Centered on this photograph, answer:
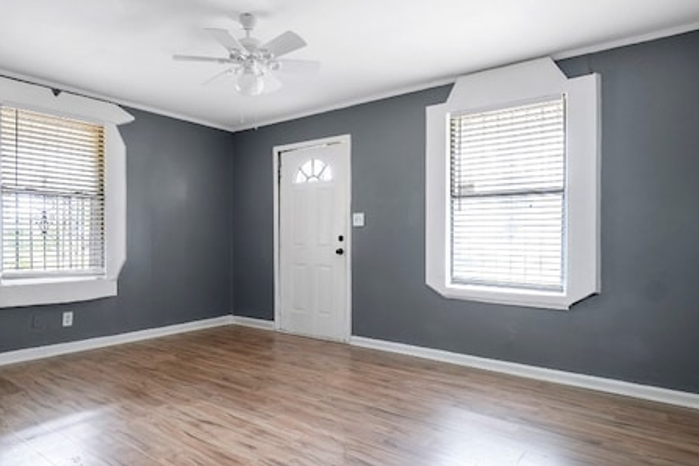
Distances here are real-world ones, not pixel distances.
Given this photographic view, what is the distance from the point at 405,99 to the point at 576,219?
71.8 inches

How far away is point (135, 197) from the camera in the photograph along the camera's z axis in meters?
4.65

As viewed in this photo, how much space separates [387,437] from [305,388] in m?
0.93

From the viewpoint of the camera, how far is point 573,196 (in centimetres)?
354

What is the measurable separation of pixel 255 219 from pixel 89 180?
6.06 feet

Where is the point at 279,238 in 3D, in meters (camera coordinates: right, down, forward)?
(-0.82, 0.07, 5.32)

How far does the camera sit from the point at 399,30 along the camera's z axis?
320cm

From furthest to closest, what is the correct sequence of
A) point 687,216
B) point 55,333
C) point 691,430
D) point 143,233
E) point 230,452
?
point 143,233
point 55,333
point 687,216
point 691,430
point 230,452

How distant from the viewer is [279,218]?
5323 millimetres

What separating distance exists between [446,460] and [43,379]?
9.57 ft

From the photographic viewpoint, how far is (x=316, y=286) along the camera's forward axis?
16.4 feet

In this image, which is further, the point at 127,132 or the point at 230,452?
the point at 127,132

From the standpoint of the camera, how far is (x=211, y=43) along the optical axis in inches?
129

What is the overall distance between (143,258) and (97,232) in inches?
20.9

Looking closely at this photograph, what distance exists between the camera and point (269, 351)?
432 cm

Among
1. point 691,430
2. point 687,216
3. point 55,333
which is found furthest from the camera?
point 55,333

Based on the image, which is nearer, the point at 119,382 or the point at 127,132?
the point at 119,382

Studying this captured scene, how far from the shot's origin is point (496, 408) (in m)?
2.94

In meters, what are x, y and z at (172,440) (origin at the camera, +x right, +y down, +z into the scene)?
(-0.93, 1.08, 2.32)

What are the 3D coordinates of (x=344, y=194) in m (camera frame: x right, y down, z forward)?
(-0.07, -0.38, 4.83)

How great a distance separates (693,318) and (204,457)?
3.09 metres

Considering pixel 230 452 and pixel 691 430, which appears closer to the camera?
pixel 230 452

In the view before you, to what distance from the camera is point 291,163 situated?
17.2 feet
